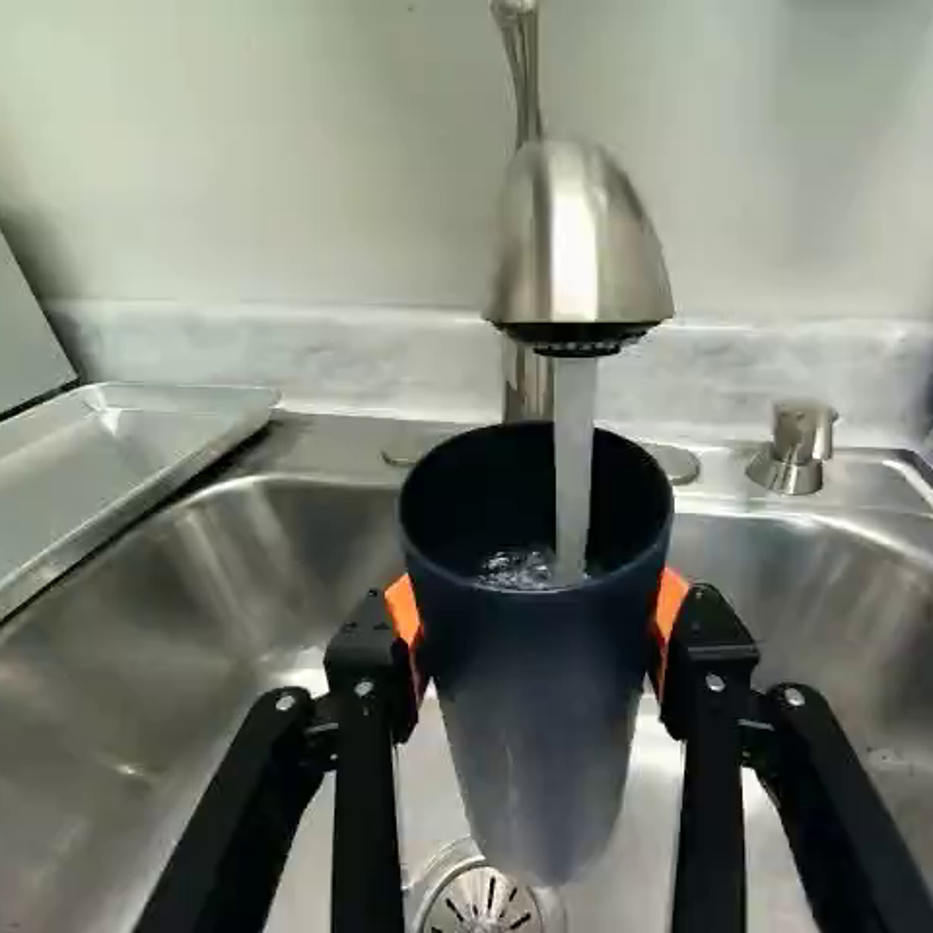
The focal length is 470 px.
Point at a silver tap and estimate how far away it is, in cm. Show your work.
Pixel: (786, 467)
Edges: (779, 491), (810, 400)
Apparent span = √((810 − 779)² + (491 − 400)²) = 96 px
Physical span ≈ 6.7 cm
Distance = focal length × physical span ÷ apparent span = 470 × 6.7 ÷ 96 = 32.8 cm
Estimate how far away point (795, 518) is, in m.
0.320
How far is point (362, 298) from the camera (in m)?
0.444
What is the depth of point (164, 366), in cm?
48.0
